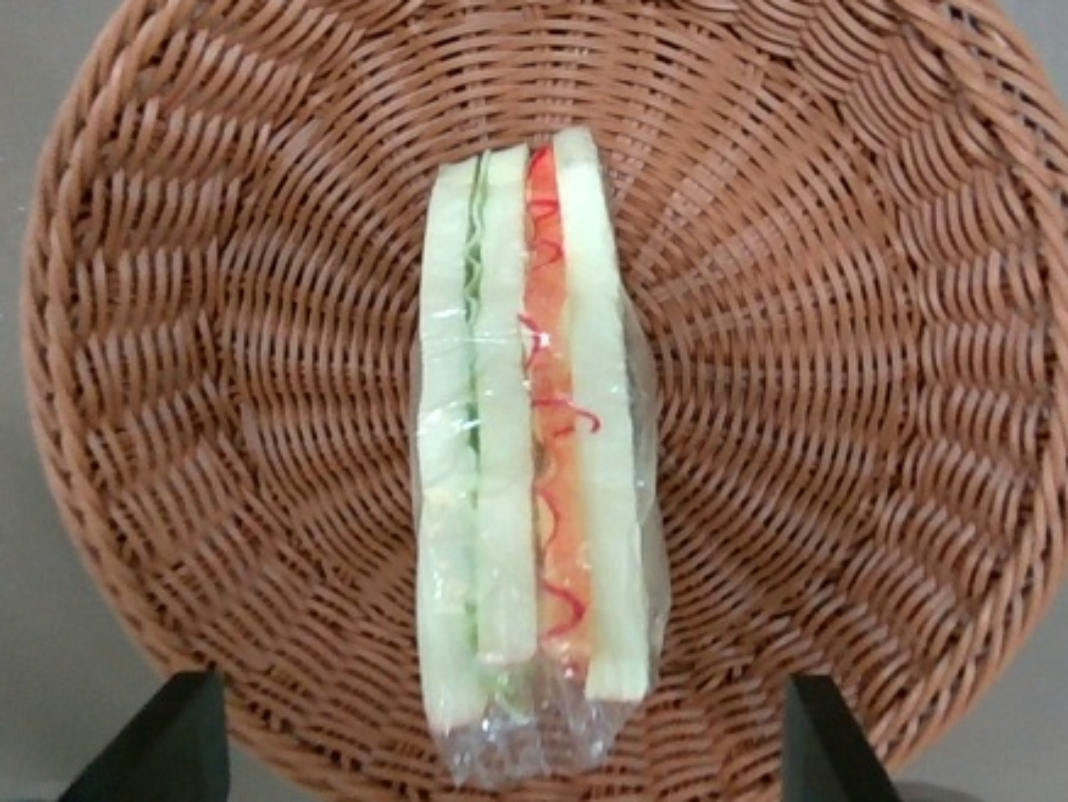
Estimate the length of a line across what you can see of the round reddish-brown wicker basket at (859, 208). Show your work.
Actual size ≈ 28.8 cm
Edges: (89, 562), (1047, 84)
Apparent size = √((1047 − 89)² + (562 − 84)²) = 1071 px
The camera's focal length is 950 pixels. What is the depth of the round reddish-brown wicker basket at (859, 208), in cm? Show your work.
Depth = focal length × actual size ÷ apparent size = 950 × 28.8 ÷ 1071 = 25.5 cm
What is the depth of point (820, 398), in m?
0.284
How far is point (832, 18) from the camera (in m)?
0.239
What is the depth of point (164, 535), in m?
0.289
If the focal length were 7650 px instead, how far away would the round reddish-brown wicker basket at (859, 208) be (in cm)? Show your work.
Depth = focal length × actual size ÷ apparent size = 7650 × 28.8 ÷ 1071 = 205.7 cm
